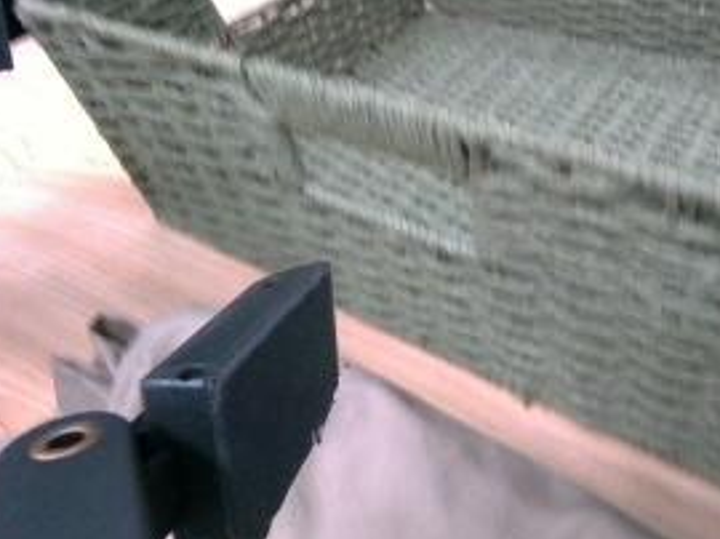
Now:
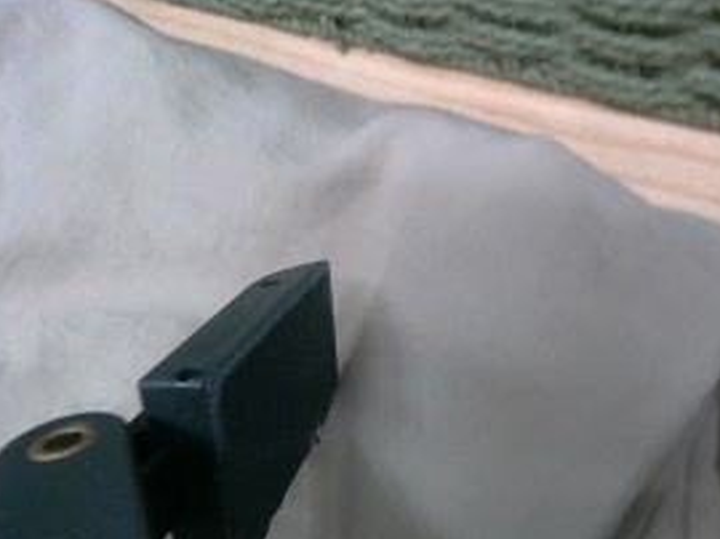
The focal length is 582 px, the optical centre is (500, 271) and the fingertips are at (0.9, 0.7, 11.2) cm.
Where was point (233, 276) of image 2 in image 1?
out of view
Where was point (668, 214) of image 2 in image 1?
out of view
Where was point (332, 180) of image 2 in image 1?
out of view
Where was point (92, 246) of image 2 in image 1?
out of view
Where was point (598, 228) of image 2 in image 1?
out of view
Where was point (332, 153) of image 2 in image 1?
out of view
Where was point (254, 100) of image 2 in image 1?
[484, 479]
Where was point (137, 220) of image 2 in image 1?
out of view
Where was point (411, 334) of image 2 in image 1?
out of view
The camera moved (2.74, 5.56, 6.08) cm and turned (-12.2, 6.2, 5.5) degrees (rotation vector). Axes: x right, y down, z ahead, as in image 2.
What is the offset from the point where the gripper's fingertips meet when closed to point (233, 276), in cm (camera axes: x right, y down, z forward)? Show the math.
Same point in image 1: out of view, so can't triangulate
Depth by eye ≈ 10.2 cm
Right of the camera = (x − centre x) × depth / focal length = (233 − 500) × 10.2 / 582 = -4.7 cm
Down from the camera = (y − centre y) × depth / focal length = (276 − 271) × 10.2 / 582 = 0.1 cm
From the fingertips = (right, down, depth) − fingertips = (-4.7, 0.1, 10.2) − (0.9, 0.7, 11.2) = (-5.6, -0.6, -1.0) cm
Is that point where the fingertips would close? no
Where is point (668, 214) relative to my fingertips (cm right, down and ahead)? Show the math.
Same point in image 1: out of view, so can't triangulate
Depth by eye ≈ 10.6 cm
Right of the camera = (x − centre x) × depth / focal length = (668 − 500) × 10.6 / 582 = 3.1 cm
Down from the camera = (y − centre y) × depth / focal length = (214 − 271) × 10.6 / 582 = -1.0 cm
From the fingertips = (right, down, depth) − fingertips = (3.1, -1.0, 10.6) − (0.9, 0.7, 11.2) = (2.2, -1.7, -0.6) cm
Is that point where the fingertips would close? no
